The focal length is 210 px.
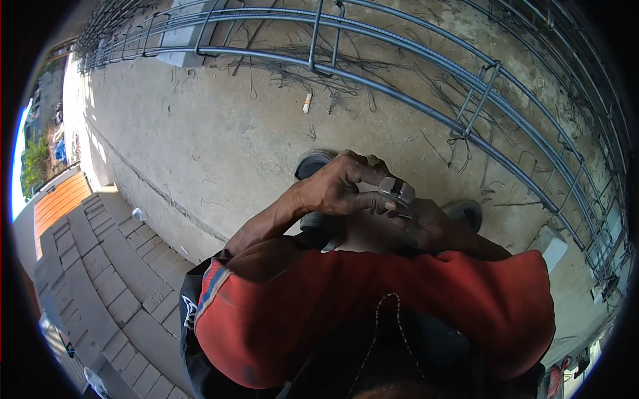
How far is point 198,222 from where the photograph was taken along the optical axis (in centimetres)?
72.3

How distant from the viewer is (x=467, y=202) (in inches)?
15.06

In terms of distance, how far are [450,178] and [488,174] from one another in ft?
0.32

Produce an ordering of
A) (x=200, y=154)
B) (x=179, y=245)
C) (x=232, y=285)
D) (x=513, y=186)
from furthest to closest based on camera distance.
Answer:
(x=179, y=245) > (x=200, y=154) > (x=513, y=186) > (x=232, y=285)

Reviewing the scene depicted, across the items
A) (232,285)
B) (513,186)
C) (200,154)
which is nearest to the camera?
(232,285)

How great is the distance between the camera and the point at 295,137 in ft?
1.46

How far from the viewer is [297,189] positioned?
0.25 m

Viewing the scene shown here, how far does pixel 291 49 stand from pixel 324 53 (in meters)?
0.07

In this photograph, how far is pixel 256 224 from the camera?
28.4 centimetres

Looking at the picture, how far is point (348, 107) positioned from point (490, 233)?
1.529ft

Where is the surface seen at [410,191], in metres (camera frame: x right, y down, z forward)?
(0.079, -0.005, 0.183)

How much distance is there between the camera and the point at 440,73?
0.30m

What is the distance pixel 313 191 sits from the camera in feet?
0.77

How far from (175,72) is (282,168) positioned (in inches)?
19.69

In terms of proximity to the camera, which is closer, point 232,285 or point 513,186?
point 232,285

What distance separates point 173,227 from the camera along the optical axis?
0.81m

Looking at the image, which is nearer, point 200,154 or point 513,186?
point 513,186

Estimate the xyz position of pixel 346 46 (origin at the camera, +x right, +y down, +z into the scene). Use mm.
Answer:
(37, -298, 324)

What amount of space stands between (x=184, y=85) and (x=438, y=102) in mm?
682

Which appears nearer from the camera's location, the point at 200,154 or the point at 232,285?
the point at 232,285

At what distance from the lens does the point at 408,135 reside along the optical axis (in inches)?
14.74

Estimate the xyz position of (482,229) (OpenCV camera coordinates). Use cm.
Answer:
(39.5, 8.1, 40.8)

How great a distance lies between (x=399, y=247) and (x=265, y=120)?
430mm
